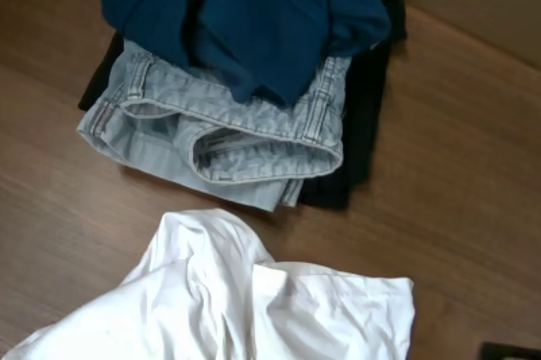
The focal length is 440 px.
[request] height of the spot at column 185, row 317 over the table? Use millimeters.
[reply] Its height is 53 mm.
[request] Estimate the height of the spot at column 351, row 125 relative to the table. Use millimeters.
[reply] Its height is 23 mm.
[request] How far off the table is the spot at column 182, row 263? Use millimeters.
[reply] Its height is 41 mm.
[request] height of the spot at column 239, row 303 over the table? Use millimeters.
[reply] It's 40 mm up.
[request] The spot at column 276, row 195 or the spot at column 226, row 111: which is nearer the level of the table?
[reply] It's the spot at column 276, row 195.
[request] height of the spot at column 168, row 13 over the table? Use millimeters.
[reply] It's 106 mm up.
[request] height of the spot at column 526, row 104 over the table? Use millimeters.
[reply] Its height is 0 mm.
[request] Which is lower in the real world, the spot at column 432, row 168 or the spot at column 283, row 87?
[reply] It's the spot at column 432, row 168.
